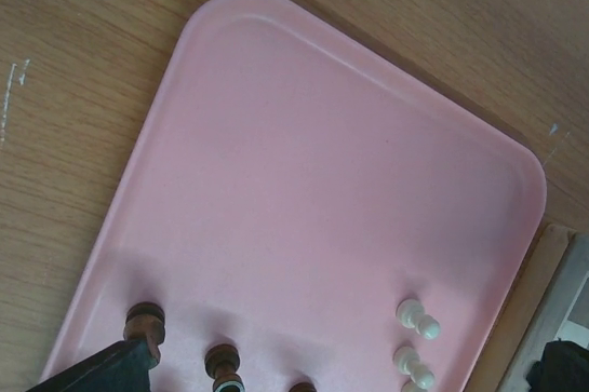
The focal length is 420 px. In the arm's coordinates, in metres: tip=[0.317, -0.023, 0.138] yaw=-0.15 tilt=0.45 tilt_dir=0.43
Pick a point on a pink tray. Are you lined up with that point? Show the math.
Pink tray: at (304, 188)
Going straight down, the gripper lands at: (250, 240)
Gap right in the image ≈ 0.028 m
Gap up in the image ≈ 0.024 m
Image right, in the arm's axes = (cos(yaw), sin(yaw)) = (cos(-0.15), sin(-0.15)) = (0.989, -0.149)
Image up, in the arm's axes = (-sin(yaw), cos(yaw)) = (0.149, 0.989)
Move = gap right × image right + gap up × image up = 0.028 × (0.989, -0.149) + 0.024 × (0.149, 0.989) = (0.031, 0.020) m
Goal = tip + move = (0.317, -0.023) + (0.031, 0.020) = (0.348, -0.003) m
Distance to move = √(0.031² + 0.020²) = 0.037 m
Lined up (within 0.02 m)? 0.037 ≥ 0.02, so no
